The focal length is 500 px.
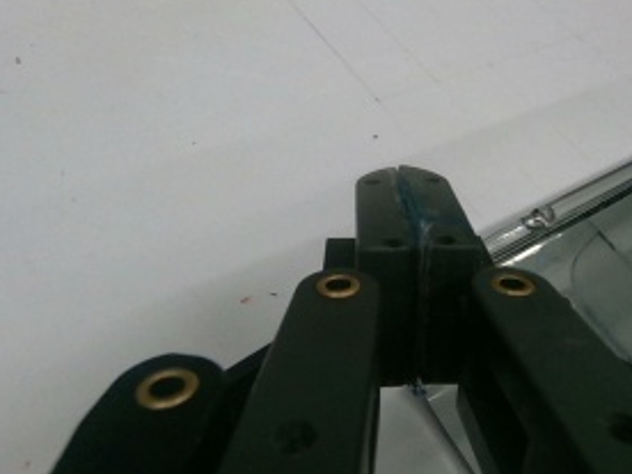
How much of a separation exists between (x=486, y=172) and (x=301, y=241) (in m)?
0.075

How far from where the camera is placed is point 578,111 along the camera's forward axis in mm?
202

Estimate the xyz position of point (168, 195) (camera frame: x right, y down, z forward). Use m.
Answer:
(-0.046, -0.013, 0.162)

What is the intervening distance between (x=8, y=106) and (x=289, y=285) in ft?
0.378

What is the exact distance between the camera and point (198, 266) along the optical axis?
149 mm

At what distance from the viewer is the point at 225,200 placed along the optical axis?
0.162 metres

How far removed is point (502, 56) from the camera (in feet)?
0.715

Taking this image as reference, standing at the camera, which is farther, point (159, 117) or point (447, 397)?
point (159, 117)

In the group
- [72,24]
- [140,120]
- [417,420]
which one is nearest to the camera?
[417,420]

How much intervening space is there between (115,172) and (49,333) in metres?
0.055

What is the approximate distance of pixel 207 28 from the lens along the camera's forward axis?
0.690 ft

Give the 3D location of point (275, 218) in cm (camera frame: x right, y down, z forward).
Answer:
(-1.2, -0.6, 16.0)

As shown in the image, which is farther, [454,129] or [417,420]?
[454,129]

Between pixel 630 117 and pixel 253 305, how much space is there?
0.180 m

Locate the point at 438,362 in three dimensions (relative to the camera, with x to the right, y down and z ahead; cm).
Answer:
(2.1, 2.2, 8.4)

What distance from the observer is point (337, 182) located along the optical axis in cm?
17.0

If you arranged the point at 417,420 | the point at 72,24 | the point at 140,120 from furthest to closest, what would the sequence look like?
the point at 72,24
the point at 140,120
the point at 417,420

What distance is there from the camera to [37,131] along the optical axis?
0.173 metres

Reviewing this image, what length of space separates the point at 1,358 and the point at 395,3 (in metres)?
0.209

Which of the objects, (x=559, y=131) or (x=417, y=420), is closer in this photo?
(x=417, y=420)

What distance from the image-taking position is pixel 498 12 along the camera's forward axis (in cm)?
23.8

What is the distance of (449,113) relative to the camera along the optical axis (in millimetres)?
194

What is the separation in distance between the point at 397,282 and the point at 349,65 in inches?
5.70
